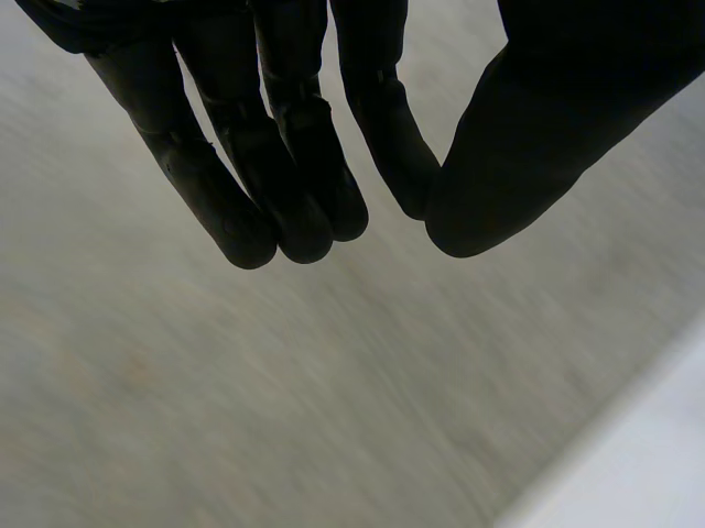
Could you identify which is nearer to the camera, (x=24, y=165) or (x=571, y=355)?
(x=24, y=165)

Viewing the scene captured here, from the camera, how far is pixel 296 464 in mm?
494

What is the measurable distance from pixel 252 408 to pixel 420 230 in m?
0.314

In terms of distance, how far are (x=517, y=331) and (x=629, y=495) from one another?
0.220m

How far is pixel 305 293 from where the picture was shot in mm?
540

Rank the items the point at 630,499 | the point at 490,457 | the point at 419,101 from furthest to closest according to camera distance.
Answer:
the point at 419,101, the point at 490,457, the point at 630,499

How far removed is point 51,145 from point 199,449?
0.396m

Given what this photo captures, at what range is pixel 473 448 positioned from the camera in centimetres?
54.4

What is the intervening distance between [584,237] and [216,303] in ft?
1.782

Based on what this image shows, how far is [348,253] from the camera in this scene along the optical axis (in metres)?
0.565

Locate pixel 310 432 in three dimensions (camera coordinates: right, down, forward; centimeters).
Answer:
(-5.1, 19.4, 50.5)

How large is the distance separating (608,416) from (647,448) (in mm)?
91

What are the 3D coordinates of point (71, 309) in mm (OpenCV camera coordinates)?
(-313, 47, 475)

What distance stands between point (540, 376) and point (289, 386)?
13.38 inches

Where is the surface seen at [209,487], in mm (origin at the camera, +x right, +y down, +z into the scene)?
(-157, 241, 469)

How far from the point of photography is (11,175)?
49.0 cm

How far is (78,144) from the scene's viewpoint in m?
0.516

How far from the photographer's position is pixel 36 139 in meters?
0.506

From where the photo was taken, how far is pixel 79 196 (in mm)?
503

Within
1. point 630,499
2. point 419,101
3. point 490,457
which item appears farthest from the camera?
point 419,101

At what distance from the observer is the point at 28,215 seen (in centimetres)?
48.5

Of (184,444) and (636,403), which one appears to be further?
(636,403)

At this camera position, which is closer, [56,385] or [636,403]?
[56,385]
